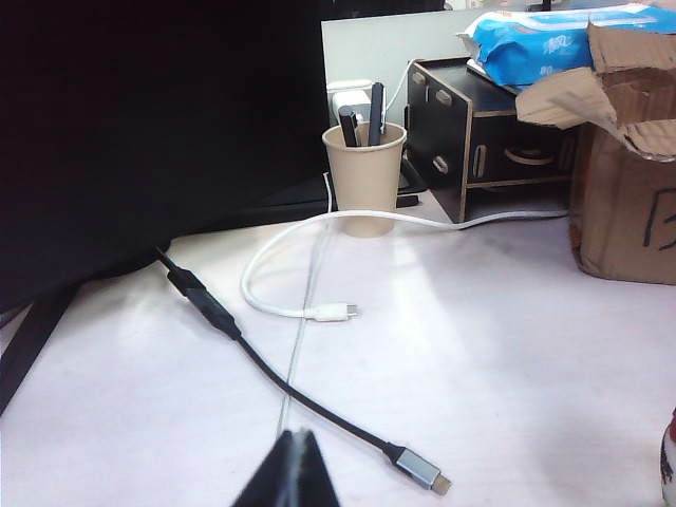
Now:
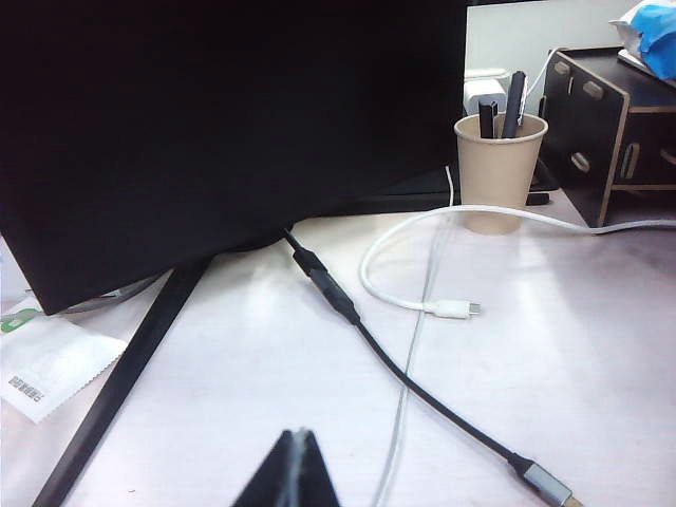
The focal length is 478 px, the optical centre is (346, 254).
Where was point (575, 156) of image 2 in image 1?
[436, 159]
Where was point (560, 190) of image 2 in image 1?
[428, 191]
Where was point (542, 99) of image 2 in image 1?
[406, 108]
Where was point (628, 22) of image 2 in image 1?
[471, 35]
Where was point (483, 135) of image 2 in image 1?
[348, 144]
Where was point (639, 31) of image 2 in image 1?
[478, 43]
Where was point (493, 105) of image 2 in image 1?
[352, 115]
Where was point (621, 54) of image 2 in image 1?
[469, 63]
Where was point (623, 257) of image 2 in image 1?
[482, 248]
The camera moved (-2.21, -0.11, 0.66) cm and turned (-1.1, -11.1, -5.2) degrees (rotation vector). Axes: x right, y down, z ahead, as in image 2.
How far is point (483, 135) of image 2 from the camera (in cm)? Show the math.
Match in image 1: (348, 144)
Lens distortion: small
With the camera's turn undone = (348, 144) rotated by (1.1, 11.1, 5.2) degrees = (453, 137)
Parallax in x = 453 − 483 = -30 px
Pixels from centre = 453 − 346 = 107 px
Depth = (focal length × move right − pixels from centre × move ahead) ÷ parallax = (478 × (-2.21) − 107 × 0.66) ÷ (-30) = (-1056.38 − 70.62) ÷ (-30) = -1127 ÷ (-30) = 37.6 cm
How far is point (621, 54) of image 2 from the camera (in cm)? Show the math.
Match in image 1: (469, 63)
Lens distortion: small
With the camera's turn undone = (469, 63) rotated by (1.1, 11.1, 5.2) degrees = (595, 54)
Parallax in x = 595 − 621 = -26 px
Pixels from centre = 595 − 346 = 249 px
Depth = (focal length × move right − pixels from centre × move ahead) ÷ parallax = (478 × (-2.21) − 249 × 0.66) ÷ (-26) = (-1056.38 − 164.34) ÷ (-26) = -1220.72 ÷ (-26) = 47.0 cm
